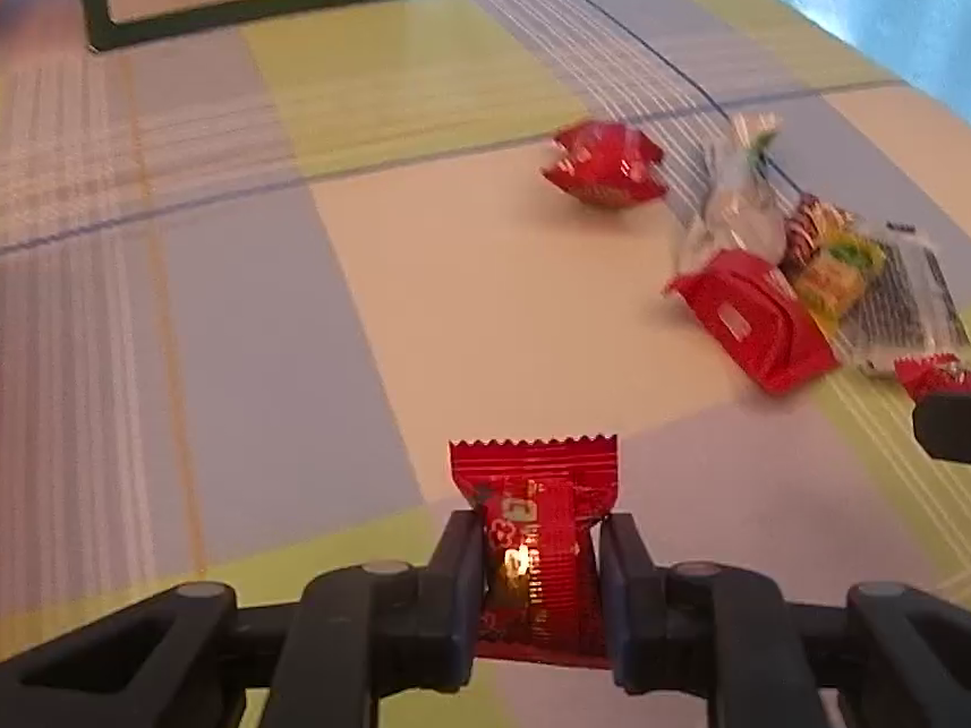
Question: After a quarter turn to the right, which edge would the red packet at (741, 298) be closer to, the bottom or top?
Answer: bottom

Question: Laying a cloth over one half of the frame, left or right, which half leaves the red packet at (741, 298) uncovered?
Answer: left

